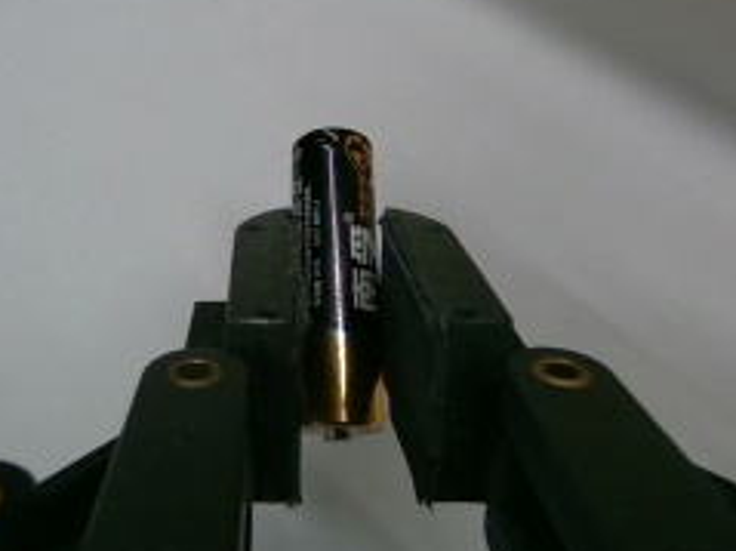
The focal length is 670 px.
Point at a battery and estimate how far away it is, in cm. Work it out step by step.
Position in the image: (337, 253)
Edge pixels: (329, 130), (345, 437)
Apparent span = sqrt((345 - 329)^2 + (437 - 130)^2) = 307 px
Actual span ≈ 4.2 cm
Distance = focal length * actual span / apparent span = 670 * 4.2 / 307 = 9.2 cm
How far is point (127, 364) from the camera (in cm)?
13.6
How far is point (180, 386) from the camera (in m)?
0.066
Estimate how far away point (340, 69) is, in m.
0.169
